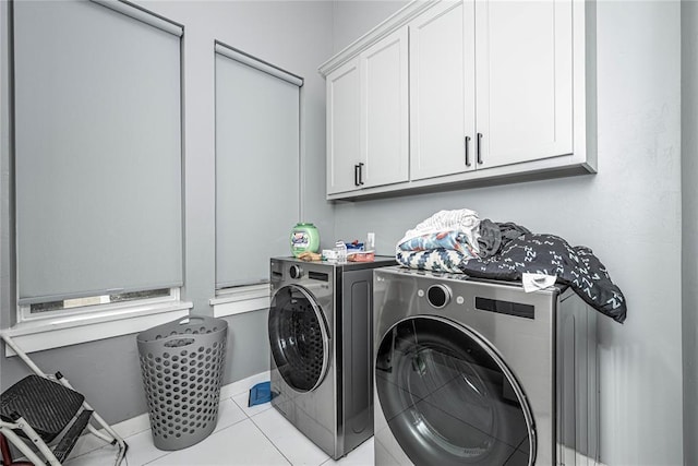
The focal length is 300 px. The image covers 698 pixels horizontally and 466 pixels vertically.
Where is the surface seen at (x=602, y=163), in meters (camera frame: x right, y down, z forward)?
(1.08, -0.30, 1.26)

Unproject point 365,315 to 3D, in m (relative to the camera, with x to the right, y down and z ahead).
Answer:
(0.09, 0.42, 1.51)

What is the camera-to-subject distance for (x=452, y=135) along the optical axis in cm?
147

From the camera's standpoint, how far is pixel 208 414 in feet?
5.13

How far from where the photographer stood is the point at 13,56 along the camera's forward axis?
4.34 ft

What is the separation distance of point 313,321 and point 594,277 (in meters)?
1.17

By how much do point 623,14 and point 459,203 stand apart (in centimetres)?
101

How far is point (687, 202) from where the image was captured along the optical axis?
38.5 inches

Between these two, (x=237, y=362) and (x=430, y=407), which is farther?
(x=237, y=362)

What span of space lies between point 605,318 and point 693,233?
525 millimetres

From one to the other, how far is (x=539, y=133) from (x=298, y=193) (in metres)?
1.68

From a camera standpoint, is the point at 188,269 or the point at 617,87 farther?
the point at 188,269

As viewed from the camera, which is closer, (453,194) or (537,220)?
(537,220)

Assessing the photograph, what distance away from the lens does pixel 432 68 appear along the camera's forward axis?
1.53 metres

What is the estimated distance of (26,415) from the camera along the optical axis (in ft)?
3.54

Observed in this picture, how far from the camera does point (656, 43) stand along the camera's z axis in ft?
3.76

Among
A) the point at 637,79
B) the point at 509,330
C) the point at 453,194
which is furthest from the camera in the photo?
the point at 453,194

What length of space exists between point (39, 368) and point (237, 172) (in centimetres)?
141

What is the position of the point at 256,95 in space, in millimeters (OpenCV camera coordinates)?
(-668, -996, 2148)

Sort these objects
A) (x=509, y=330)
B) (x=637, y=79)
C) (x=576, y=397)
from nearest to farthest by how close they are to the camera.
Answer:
1. (x=509, y=330)
2. (x=576, y=397)
3. (x=637, y=79)

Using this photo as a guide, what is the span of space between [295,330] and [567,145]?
5.04 ft

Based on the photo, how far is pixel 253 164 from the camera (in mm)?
2139

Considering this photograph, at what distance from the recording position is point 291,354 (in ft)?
5.54
